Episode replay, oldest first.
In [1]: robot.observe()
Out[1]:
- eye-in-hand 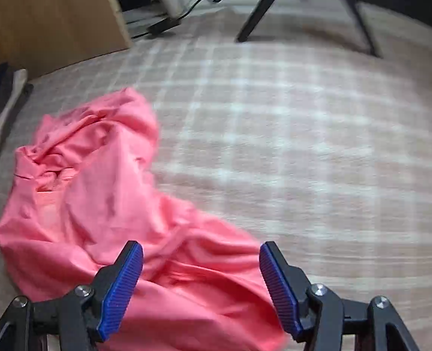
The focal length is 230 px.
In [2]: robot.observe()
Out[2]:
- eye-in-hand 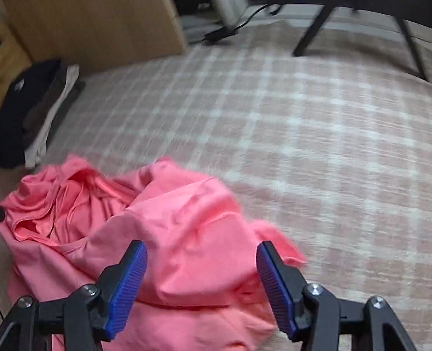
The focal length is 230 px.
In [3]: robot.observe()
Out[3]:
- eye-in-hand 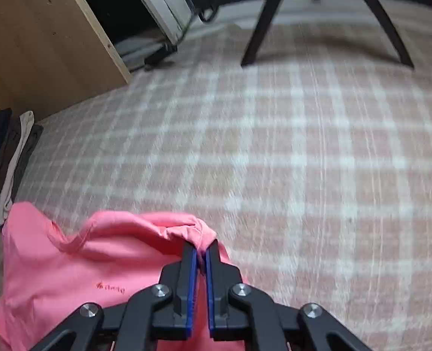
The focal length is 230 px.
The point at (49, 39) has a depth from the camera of 10 inches.
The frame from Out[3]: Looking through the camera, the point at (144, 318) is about 2 inches away.
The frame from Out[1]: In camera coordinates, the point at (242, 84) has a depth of 12 inches.
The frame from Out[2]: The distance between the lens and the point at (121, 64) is 17 inches.
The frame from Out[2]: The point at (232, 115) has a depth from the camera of 10 inches.
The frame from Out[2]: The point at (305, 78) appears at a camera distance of 10 inches.
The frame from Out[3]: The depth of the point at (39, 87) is 14 inches.
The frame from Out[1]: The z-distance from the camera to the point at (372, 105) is 10 inches.
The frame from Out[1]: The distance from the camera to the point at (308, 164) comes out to 9 inches.
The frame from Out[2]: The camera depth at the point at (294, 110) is 9 inches.
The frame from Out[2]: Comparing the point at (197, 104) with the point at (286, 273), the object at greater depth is the point at (197, 104).
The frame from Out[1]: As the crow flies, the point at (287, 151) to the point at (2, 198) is 20 inches.
